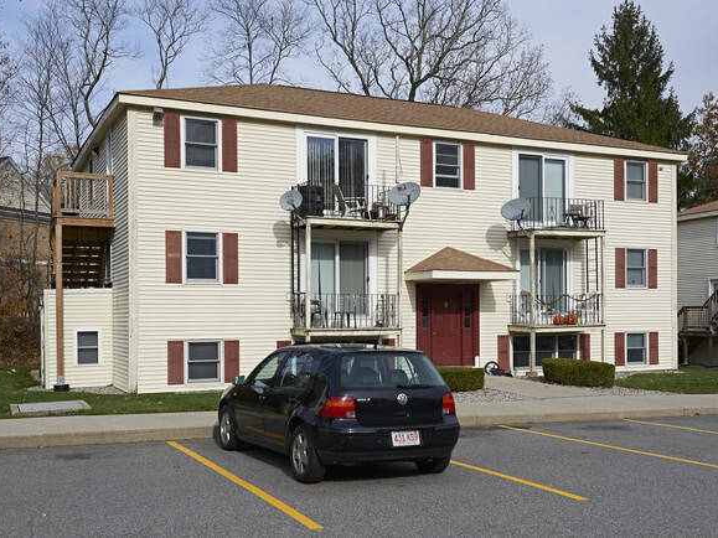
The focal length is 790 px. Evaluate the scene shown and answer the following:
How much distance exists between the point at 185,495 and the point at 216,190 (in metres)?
11.9

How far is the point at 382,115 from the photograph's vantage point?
21.3m

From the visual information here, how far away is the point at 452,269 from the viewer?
19.7 m

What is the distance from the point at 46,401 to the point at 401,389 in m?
9.38

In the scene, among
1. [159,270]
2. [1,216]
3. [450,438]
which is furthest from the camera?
[1,216]

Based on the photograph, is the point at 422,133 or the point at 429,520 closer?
the point at 429,520

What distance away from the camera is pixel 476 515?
23.0 ft

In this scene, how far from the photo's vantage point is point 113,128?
20.1 metres

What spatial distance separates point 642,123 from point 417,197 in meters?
31.2

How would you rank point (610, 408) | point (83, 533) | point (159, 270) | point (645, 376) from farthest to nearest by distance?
point (645, 376), point (159, 270), point (610, 408), point (83, 533)

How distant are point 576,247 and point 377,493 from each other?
16.7m

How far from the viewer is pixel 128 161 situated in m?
18.0

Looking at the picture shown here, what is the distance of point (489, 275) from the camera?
2002 centimetres

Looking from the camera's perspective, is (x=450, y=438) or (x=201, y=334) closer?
(x=450, y=438)

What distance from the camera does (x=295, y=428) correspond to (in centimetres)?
868

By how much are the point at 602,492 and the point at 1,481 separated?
625 centimetres

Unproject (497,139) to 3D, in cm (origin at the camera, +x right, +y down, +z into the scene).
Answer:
(383, -357, 2181)

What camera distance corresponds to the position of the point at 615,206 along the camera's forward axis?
23696mm

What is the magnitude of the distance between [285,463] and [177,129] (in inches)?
427

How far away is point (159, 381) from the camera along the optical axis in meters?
18.2

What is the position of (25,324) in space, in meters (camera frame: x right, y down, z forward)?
(-12.53, 2.07, 29.95)

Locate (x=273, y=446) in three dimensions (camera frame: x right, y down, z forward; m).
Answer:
(-0.99, 2.06, 9.19)
